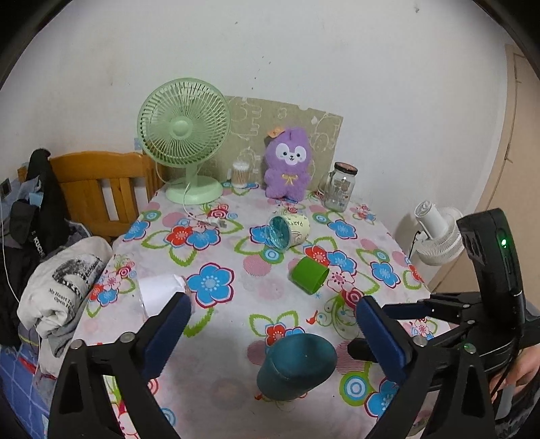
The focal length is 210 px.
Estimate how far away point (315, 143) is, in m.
0.62
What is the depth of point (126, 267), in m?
0.32
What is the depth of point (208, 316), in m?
0.28
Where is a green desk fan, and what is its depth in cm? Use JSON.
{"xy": [184, 119], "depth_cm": 35.6}
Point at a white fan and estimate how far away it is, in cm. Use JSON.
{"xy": [441, 244], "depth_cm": 63.9}
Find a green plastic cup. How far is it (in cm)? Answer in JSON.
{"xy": [308, 275], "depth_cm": 33.1}
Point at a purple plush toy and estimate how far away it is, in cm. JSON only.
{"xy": [287, 156], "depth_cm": 56.6}
